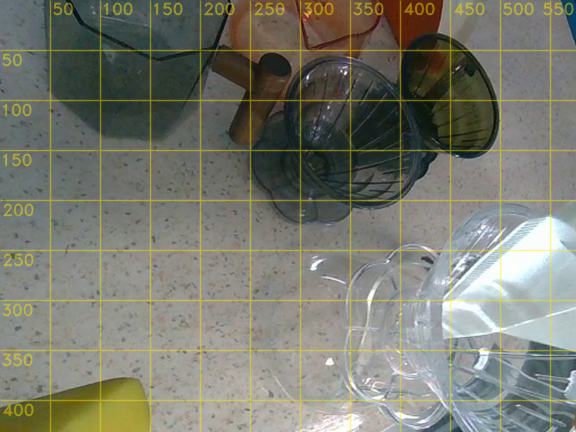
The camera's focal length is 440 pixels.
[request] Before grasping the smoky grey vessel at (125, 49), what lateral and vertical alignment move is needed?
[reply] 111 millimetres left / 62 millimetres up
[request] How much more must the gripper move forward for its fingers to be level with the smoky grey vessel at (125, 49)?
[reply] 152 millimetres
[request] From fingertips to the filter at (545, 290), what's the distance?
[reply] 94 millimetres
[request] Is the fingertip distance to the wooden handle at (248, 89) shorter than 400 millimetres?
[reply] Yes
